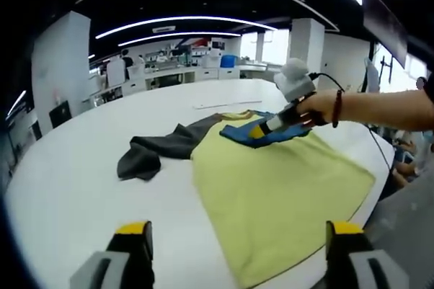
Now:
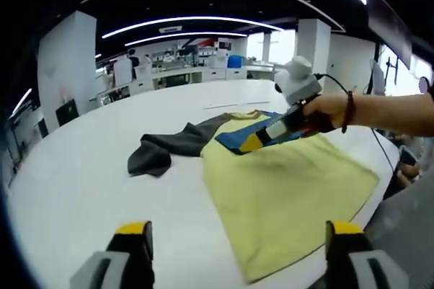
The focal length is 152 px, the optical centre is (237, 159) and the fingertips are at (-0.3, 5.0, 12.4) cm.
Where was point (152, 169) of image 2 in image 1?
[142, 173]
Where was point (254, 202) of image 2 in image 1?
[246, 205]
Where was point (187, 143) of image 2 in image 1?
[178, 145]
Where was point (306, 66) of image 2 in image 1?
[303, 68]
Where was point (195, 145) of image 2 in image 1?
[186, 146]
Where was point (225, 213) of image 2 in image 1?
[216, 217]
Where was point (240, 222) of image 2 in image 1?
[233, 225]
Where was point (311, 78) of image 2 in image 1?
[305, 79]
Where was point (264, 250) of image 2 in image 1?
[260, 254]
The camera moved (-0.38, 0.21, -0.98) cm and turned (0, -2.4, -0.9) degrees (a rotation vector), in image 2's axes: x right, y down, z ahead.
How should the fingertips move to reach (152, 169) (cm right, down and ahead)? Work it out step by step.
Match in image 1: (142, 173)
Lens distortion: too large to triangulate
Estimated depth ≈ 26.8 cm
Right of the camera ≈ -16.6 cm
Down from the camera ≈ 2.1 cm
From the fingertips = (right, down, depth) − fingertips = (-16.6, 2.1, 26.8) − (-0.3, 5.0, 12.4) = (-16.3, -2.9, 14.4) cm
If I closed now, would that point be between the fingertips? no
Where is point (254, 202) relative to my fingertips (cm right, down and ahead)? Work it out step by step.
Match in image 1: (246, 205)
Lens distortion: small
Without the rotation = (246, 205) rotated by (0, 2.4, 0.9) degrees = (252, 205)
Disparity in y = 205 − 202 = 3 px, too small to triangulate
Estimated depth ≈ 22.4 cm
Right of the camera ≈ 2.6 cm
Down from the camera ≈ 6.6 cm
From the fingertips = (right, down, depth) − fingertips = (2.6, 6.6, 22.4) − (-0.3, 5.0, 12.4) = (2.9, 1.6, 10.0) cm
If I closed now, would that point be between the fingertips? no
